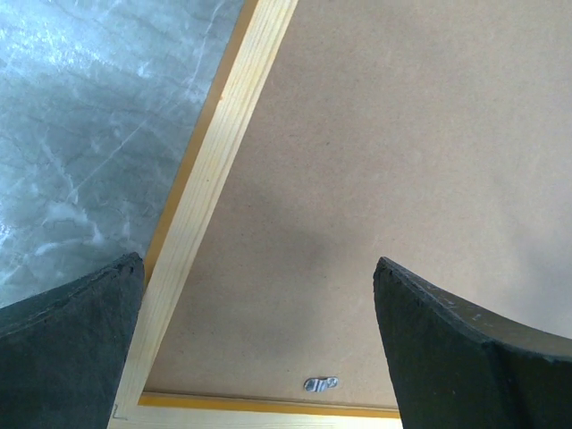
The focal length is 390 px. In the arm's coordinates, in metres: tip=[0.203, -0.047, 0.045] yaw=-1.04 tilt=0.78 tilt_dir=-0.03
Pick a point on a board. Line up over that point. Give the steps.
Board: at (433, 179)
Spot straight below the gripper: (232, 242)
Gap right in the image: about 0.121 m
Gap up in the image: about 0.022 m
Image right, in the arm's axes = (cos(yaw), sin(yaw)) = (cos(-1.04), sin(-1.04)) = (0.506, -0.862)
Image up, in the arm's axes = (-sin(yaw), cos(yaw)) = (0.862, 0.506)
Move = gap right * image right + gap up * image up = 0.121 * (0.506, -0.862) + 0.022 * (0.862, 0.506) = (0.080, -0.093) m
New position = tip + move = (0.203, -0.047) + (0.080, -0.093) = (0.283, -0.140) m
Distance to move = sqrt(0.080^2 + (-0.093)^2) = 0.123 m
Lined up before moving (within 0.02 m)? 0.123 >= 0.02, so no
